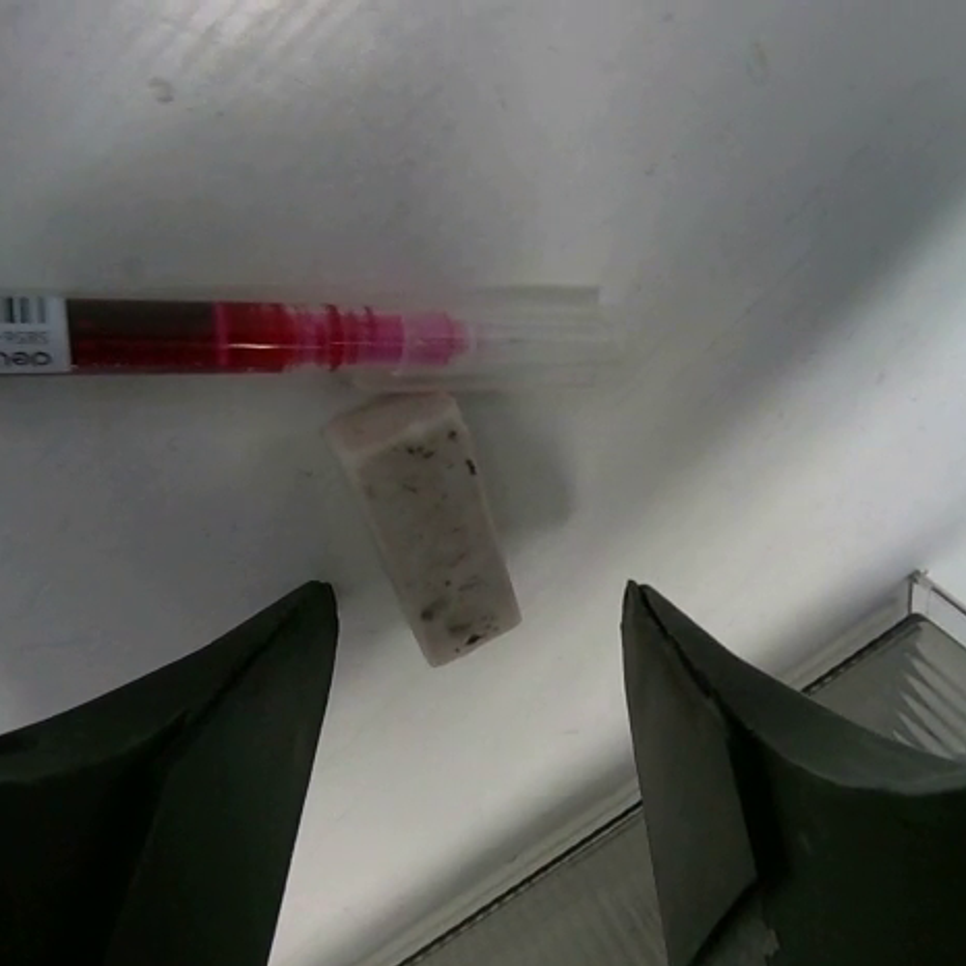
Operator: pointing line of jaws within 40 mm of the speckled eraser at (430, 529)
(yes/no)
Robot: yes
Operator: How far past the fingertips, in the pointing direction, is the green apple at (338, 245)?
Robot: I can't see the green apple here.
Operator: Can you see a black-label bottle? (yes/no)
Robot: no
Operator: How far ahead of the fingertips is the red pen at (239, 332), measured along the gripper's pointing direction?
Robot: approximately 5 mm
